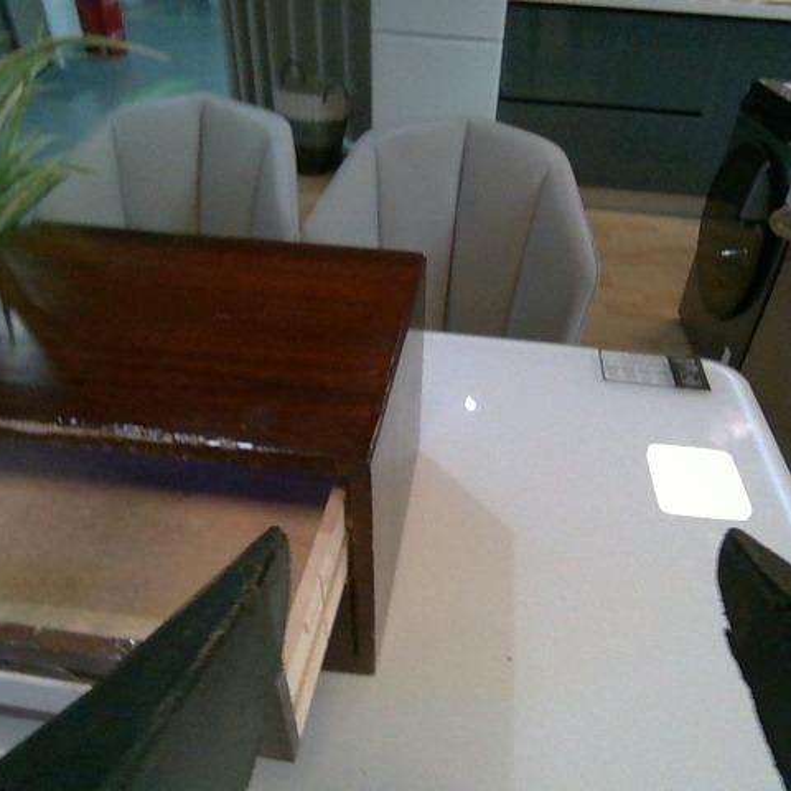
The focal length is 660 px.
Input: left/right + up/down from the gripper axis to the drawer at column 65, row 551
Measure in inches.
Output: Go 9.3 inches to the left and 7.9 inches down.
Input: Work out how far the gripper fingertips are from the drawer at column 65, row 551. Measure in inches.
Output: 14.8 inches away.
